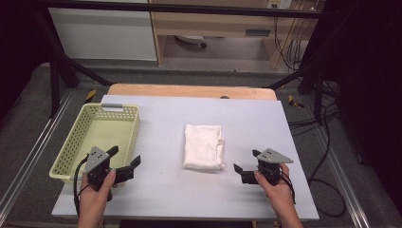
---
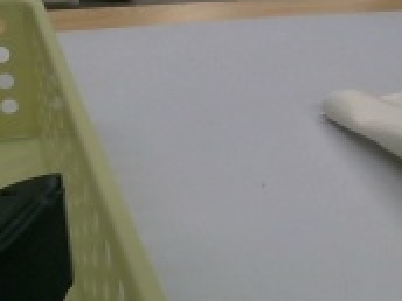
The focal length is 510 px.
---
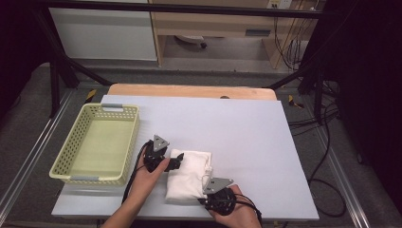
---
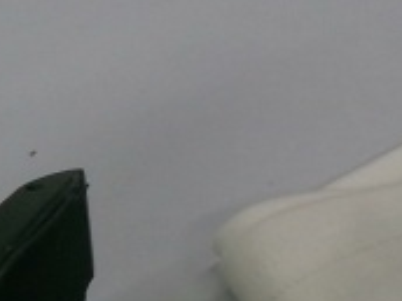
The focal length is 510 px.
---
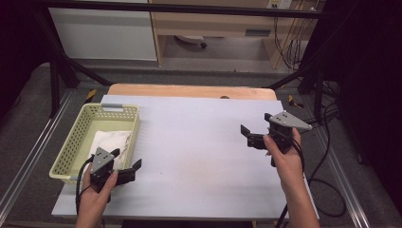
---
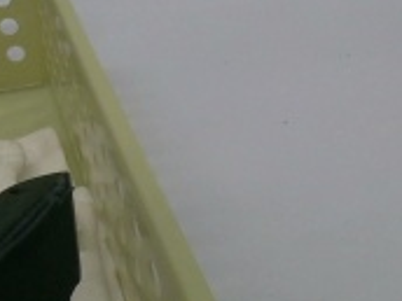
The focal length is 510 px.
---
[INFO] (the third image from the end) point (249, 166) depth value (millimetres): 147
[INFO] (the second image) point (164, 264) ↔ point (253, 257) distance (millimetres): 43
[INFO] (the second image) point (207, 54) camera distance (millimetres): 414
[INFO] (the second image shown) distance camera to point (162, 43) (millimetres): 425
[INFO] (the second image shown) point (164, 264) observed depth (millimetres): 237
